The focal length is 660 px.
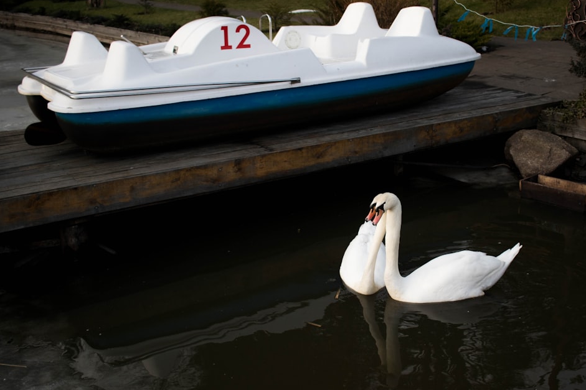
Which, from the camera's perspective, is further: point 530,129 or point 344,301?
point 530,129

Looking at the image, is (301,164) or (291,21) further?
(291,21)

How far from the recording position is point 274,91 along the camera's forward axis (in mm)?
6245

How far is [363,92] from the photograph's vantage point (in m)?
6.80

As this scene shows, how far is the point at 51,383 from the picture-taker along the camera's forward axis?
4.04 m

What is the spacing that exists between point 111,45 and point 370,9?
3.37m

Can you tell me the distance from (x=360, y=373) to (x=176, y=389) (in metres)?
1.12

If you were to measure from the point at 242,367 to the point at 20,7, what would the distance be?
20988 mm

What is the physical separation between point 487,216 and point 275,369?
304cm

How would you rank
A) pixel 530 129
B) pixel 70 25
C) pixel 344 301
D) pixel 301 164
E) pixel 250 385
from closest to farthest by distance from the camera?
1. pixel 250 385
2. pixel 344 301
3. pixel 301 164
4. pixel 530 129
5. pixel 70 25

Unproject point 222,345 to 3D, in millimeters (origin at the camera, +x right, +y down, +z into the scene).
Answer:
(-472, 1011, 4460)

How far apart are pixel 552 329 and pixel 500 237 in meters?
1.51

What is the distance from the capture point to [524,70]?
9.42 m

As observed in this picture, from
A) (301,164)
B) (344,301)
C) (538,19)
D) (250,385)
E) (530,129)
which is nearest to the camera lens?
(250,385)

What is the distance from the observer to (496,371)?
161 inches

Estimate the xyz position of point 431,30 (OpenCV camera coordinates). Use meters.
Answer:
(1.54, -1.84, 7.43)

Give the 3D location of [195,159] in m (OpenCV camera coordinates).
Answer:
(-0.85, -0.31, 5.78)

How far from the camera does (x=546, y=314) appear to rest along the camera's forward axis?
15.2 feet

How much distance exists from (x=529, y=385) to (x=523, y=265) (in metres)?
1.55

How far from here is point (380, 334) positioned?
453cm

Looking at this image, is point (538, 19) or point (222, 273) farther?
point (538, 19)

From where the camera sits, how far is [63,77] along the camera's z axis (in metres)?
6.00

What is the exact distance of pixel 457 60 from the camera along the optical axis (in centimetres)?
740
